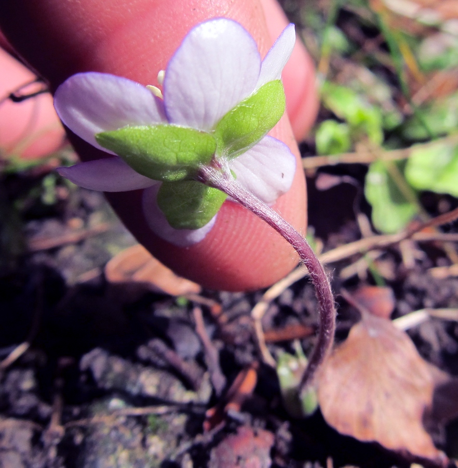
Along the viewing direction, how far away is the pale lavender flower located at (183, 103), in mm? roughly 56 mm
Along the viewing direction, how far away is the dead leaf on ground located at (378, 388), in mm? roughly 80 mm
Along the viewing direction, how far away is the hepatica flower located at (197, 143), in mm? roughly 58 mm
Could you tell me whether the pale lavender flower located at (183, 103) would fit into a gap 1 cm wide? no
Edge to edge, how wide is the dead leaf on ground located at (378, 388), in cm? roughly 1.4 cm
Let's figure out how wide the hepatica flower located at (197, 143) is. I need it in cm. roughly 1.9 cm
